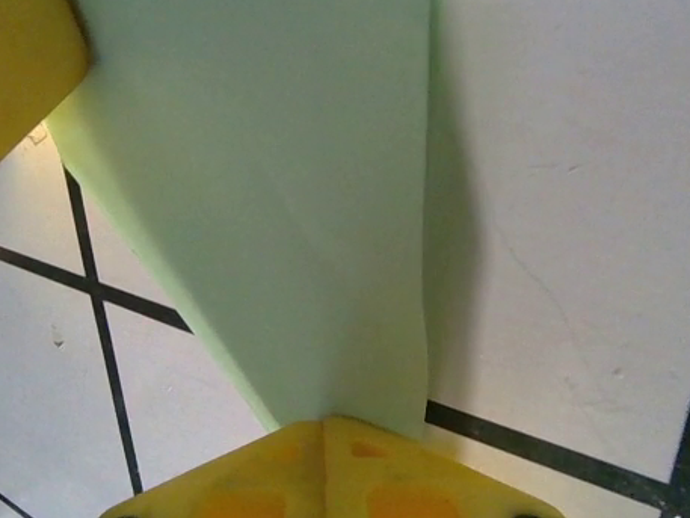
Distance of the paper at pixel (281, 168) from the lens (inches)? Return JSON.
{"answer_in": 3.1}
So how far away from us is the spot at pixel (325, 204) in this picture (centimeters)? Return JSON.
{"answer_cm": 7.7}
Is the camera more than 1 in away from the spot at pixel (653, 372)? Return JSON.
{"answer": true}
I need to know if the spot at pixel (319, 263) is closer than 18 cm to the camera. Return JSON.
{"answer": true}
